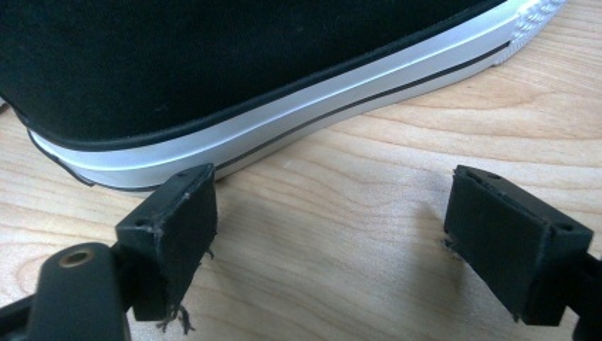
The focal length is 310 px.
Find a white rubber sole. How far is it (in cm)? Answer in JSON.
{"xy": [470, 47], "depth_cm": 11.1}
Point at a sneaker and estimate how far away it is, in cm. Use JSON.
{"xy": [155, 88], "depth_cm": 7.5}
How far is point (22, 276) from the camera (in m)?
0.096
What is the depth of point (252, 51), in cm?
8.1
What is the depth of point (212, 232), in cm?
8.8
